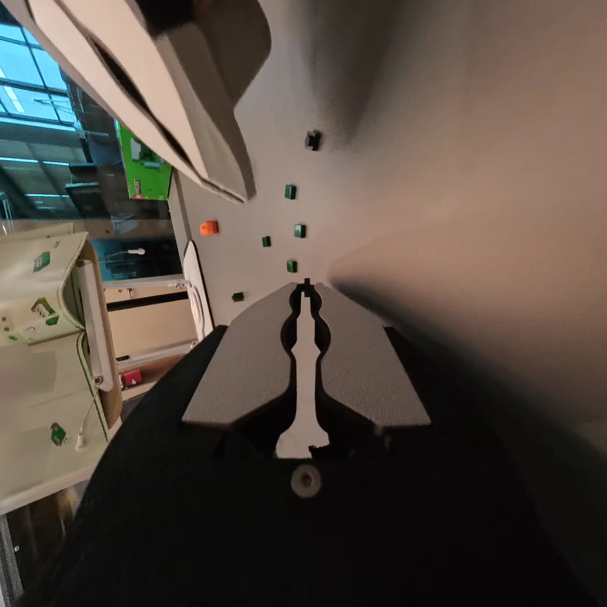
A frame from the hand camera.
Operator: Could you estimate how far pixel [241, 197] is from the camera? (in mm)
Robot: 116
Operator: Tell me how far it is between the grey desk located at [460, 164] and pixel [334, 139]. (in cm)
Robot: 6.7
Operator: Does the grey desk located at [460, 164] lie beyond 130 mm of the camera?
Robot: Nope.
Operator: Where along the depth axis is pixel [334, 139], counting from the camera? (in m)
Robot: 0.125
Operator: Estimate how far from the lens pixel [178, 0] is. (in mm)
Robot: 70
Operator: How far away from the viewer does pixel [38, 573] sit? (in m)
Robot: 2.669
